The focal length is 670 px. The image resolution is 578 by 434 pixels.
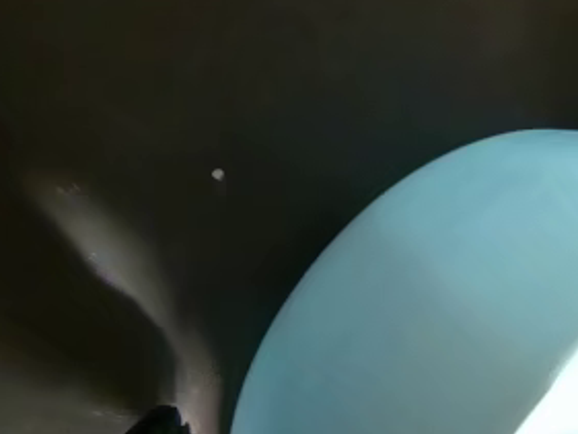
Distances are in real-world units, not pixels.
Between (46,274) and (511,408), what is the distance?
5.5cm

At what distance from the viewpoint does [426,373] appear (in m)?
0.072

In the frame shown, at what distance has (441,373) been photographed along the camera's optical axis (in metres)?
0.071

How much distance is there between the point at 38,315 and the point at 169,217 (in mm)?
20

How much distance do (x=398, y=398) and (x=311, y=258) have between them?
0.111 feet

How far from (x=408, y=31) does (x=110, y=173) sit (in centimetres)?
4.6

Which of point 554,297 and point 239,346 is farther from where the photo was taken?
point 239,346

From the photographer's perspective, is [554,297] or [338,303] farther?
[338,303]

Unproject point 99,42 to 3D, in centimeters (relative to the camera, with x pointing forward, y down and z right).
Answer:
(7.4, -1.9, -2.1)

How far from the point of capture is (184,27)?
0.256 ft

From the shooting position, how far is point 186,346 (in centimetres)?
9.7

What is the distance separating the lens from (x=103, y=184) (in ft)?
0.265

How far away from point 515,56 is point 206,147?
5.5cm

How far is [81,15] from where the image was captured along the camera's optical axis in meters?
0.072

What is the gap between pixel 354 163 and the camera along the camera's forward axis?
0.327ft

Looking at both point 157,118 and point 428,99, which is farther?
point 428,99

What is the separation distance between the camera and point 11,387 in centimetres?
8.5

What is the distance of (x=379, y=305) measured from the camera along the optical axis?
82mm

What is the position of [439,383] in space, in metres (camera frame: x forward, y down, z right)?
(0.070, 0.017, 0.016)

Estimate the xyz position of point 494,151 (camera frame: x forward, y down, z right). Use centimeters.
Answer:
(9.9, -1.0, 3.1)

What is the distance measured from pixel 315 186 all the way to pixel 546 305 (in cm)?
4.0
